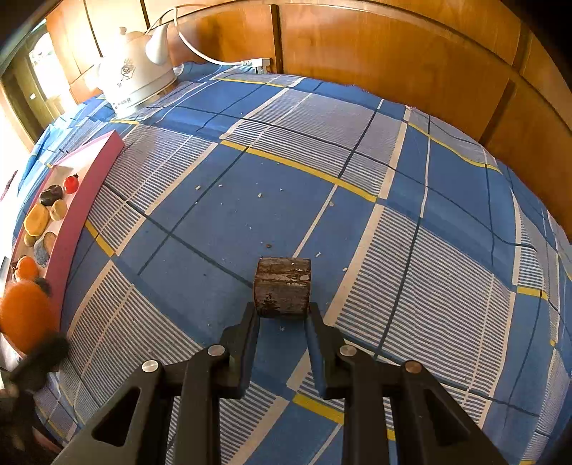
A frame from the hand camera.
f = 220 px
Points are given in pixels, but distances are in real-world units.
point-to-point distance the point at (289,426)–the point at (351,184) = 18 centimetres
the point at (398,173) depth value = 18 centimetres
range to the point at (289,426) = 10 centimetres
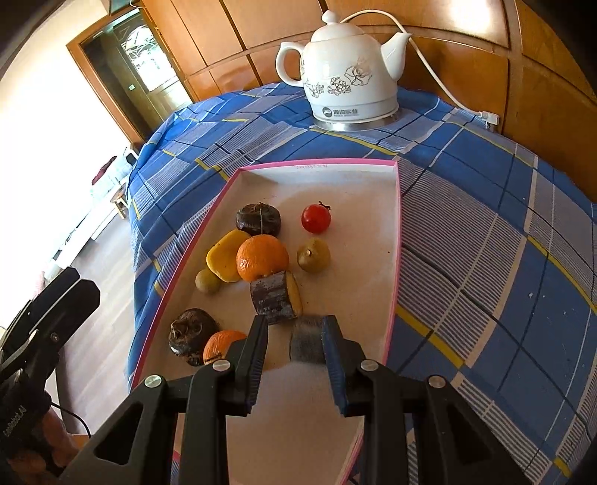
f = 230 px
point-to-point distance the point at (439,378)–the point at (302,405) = 10 centimetres
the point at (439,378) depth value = 6 centimetres
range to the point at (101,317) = 115 centimetres
